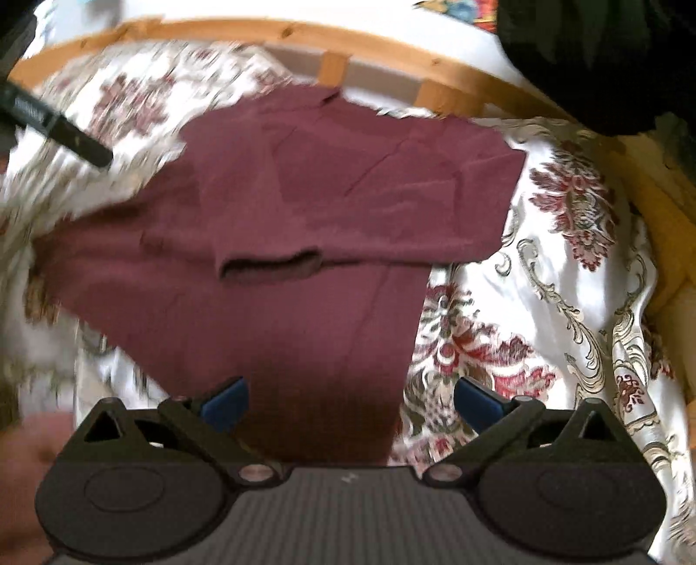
Prompt: Give me the direct distance from point (369, 218) to point (581, 334). (in m) Digits only.
Response: 0.245

Prompt: Point (369, 218) or point (326, 28), which one's closer?
Response: point (369, 218)

Prompt: Which of point (618, 287) and point (165, 347) is the camera farther from?
Response: point (618, 287)

Prompt: distance point (248, 135) and point (165, 347)
(in m) Digits only.
Response: 0.313

Prompt: Given point (248, 135) and point (581, 334), return the one closer to the camera.
Response: point (581, 334)

Prompt: For this image, determine the depth of point (235, 155). (in m) Digits only.
Response: 0.356

